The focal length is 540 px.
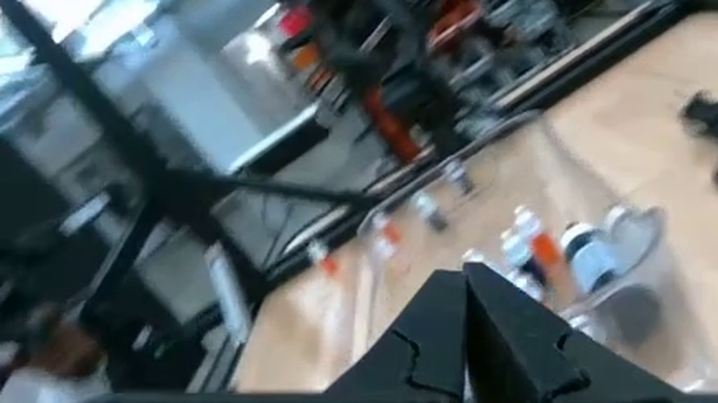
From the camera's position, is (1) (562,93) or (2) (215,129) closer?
(1) (562,93)

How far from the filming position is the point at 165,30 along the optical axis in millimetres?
4189

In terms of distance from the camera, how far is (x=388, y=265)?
1.987 ft

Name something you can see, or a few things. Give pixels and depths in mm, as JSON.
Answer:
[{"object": "tub", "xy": [637, 316], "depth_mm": 298}]

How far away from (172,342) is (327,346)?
16.19 inches

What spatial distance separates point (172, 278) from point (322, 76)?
12.968 feet

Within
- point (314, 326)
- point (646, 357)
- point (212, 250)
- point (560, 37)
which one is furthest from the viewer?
point (560, 37)

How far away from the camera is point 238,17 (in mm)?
4103

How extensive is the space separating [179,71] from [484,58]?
2819 millimetres

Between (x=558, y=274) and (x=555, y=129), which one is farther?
(x=555, y=129)

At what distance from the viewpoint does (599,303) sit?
300 mm

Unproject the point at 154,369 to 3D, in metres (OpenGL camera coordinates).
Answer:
(-0.317, -0.262, -0.869)

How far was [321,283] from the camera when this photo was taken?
2.309ft

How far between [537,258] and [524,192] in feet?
0.50

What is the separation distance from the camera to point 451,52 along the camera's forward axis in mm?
2282

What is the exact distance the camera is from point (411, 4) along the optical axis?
553 millimetres

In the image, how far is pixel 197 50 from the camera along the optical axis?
4.21 metres

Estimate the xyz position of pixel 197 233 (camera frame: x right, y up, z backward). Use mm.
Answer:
(-224, -45, -774)
